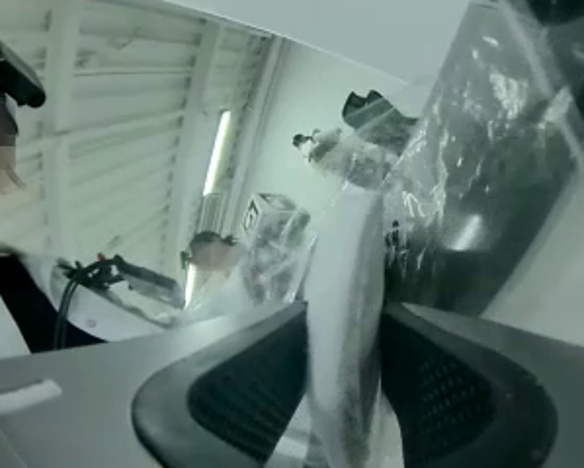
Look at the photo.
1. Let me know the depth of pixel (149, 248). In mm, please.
4016 mm
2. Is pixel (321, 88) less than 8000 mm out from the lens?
Yep
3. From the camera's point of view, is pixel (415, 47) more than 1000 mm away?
Nope
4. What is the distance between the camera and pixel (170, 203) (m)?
3.96 m
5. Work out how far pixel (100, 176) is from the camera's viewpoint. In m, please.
2.53 m
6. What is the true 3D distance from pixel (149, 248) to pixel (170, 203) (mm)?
682 mm
